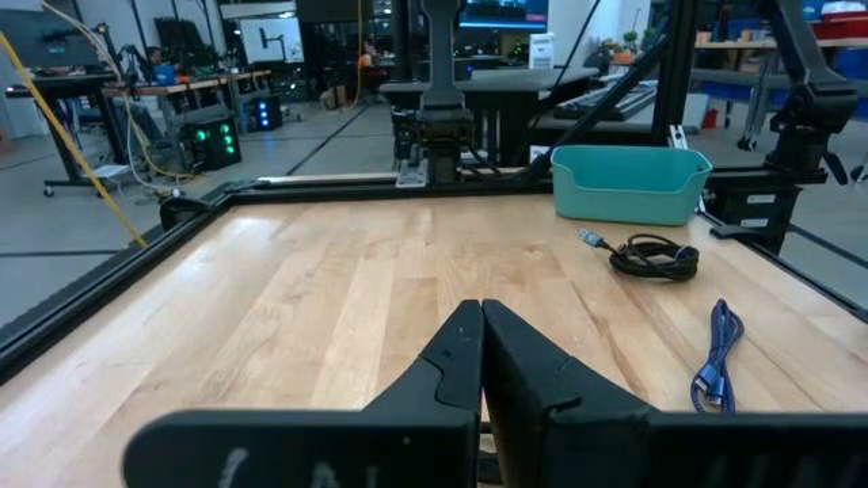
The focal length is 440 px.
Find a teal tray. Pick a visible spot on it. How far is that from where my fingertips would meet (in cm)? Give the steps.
Where the fingertips would meet: pixel (478, 325), depth ≈ 11.0 cm
Teal tray: pixel (646, 197), depth ≈ 57.4 cm
Ahead = object depth − fingertip depth = 57.4 − 11.0 = 46.4 cm
Right of the fingertips ≈ 26.3 cm
Down from the fingertips ≈ -8.6 cm
Distance = √(ahead² + right² + down²) = √(46.4² + 26.3² + (-8.6)²) = 54.0 cm
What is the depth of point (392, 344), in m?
0.375
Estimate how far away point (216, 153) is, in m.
4.502
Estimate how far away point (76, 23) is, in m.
3.468
